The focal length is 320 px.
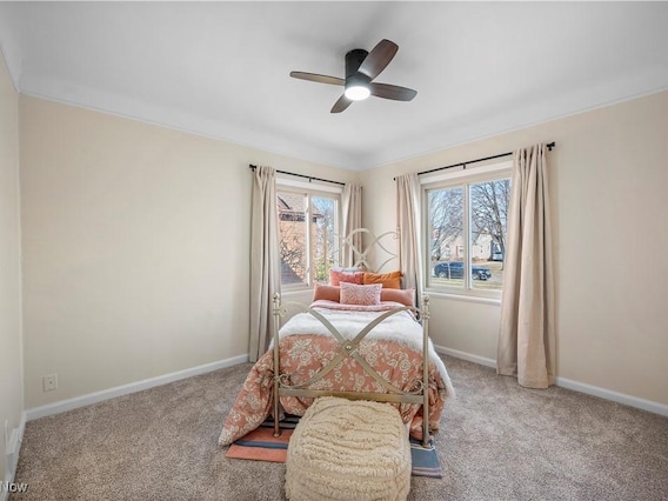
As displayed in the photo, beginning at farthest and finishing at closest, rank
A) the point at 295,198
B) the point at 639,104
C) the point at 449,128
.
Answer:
the point at 295,198
the point at 449,128
the point at 639,104

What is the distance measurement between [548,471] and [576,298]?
1583 millimetres

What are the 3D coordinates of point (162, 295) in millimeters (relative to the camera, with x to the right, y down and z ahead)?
(-1641, 436, 3057)

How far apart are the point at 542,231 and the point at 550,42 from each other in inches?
60.7

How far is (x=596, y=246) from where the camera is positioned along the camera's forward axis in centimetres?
265

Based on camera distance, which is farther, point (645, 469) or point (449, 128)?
point (449, 128)

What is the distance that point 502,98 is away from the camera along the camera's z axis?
2863 mm

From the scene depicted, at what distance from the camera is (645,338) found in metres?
2.43

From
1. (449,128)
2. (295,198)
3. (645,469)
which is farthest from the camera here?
(295,198)

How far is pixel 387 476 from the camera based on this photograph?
4.70ft

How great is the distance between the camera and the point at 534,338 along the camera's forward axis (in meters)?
2.90

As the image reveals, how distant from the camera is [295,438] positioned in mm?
1671

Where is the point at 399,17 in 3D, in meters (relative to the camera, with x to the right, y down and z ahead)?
(0.38, -1.36, 1.84)

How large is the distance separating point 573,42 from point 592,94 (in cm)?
82

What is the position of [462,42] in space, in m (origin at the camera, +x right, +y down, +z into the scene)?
(0.86, -1.38, 2.08)

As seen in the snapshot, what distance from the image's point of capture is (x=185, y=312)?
320 cm

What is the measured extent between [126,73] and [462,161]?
3.28 meters

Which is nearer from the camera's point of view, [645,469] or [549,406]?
[645,469]

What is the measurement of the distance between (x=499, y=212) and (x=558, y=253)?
0.78 m

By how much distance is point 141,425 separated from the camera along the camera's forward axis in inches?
91.8

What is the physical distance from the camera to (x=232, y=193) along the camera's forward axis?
3.52m

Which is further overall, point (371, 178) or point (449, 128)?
point (371, 178)

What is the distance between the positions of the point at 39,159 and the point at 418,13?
288 centimetres
